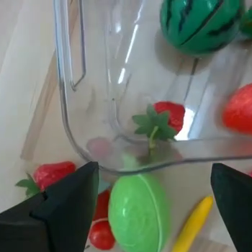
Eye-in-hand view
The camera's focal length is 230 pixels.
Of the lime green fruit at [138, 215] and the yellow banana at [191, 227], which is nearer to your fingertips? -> lime green fruit
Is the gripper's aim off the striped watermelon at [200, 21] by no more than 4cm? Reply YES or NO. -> NO
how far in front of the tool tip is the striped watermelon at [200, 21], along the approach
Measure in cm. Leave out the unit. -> 7.9
